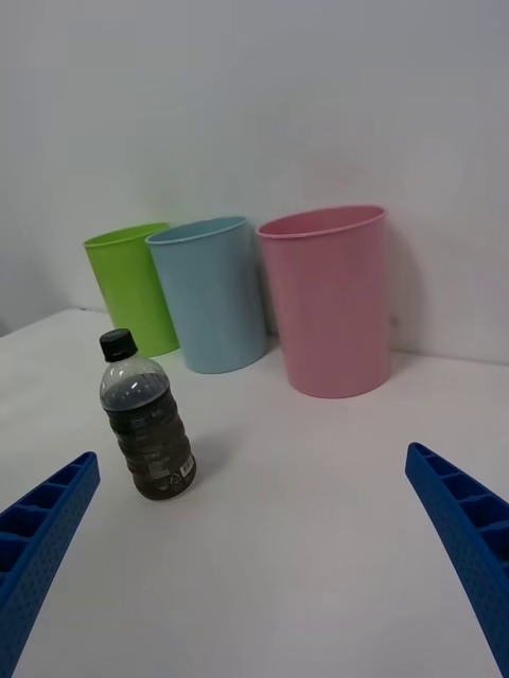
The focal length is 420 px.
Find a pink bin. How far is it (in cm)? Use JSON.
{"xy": [326, 303], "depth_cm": 50.0}
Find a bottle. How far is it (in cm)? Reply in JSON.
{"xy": [147, 425], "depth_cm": 40.0}
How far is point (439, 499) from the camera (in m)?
0.12
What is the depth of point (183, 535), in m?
0.39
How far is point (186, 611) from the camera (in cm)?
32.4
